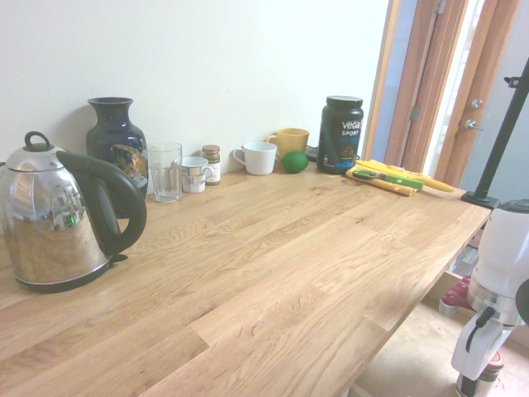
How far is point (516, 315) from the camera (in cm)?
46.0
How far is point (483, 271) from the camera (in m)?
0.482
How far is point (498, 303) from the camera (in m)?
0.466
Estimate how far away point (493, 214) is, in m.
0.466
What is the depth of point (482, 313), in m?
0.486
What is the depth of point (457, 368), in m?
0.477
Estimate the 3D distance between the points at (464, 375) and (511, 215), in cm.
24.0
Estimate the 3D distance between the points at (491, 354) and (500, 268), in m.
0.141
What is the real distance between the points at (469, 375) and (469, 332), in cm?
6.0
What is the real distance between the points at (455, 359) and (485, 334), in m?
0.057
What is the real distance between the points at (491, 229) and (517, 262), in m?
0.052
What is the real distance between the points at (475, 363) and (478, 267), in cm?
13.6
